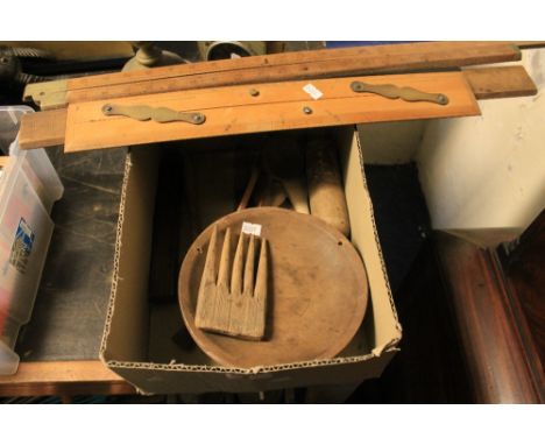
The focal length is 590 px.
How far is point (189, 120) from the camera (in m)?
0.704
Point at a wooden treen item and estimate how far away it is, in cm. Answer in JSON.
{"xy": [273, 70], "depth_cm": 75.5}
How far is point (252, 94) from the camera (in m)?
0.725
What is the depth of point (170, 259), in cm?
83.5
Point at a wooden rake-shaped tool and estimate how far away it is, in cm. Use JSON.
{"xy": [234, 288], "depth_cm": 72.9}
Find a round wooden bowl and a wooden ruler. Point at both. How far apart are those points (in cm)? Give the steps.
Round wooden bowl: pixel (292, 289), depth ≈ 75.6 cm
Wooden ruler: pixel (478, 80), depth ≈ 75.0 cm
Difference across the image ≈ 35.5 cm
Depth difference = 75.6 - 75.0 = 0.6 cm
Total distance = sqrt(difference across the image^2 + depth difference^2) = sqrt(35.5^2 + 0.6^2) = 35.5 cm
